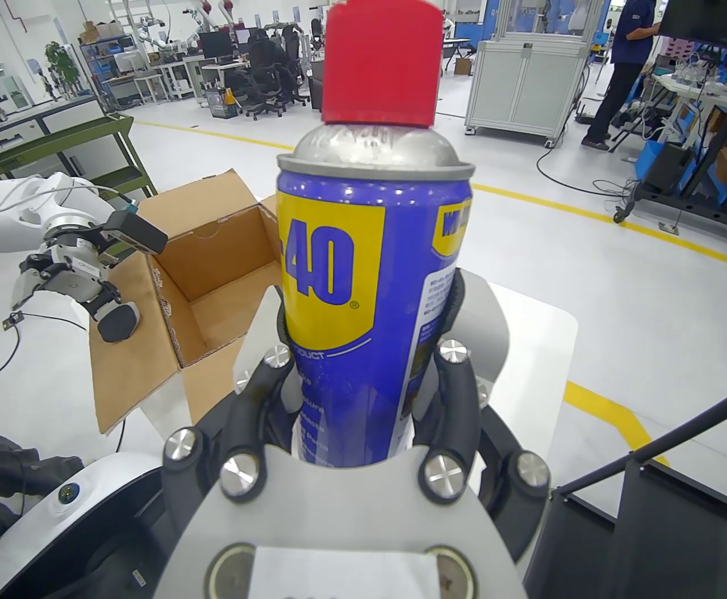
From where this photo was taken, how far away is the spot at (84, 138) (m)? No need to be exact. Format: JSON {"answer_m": 1.2}
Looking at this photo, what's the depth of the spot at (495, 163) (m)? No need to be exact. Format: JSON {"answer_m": 2.5}
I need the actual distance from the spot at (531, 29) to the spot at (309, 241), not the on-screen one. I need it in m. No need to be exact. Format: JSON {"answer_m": 3.4}
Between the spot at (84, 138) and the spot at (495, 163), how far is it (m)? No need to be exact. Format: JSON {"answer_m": 3.0}
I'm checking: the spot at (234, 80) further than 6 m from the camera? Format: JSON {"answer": false}
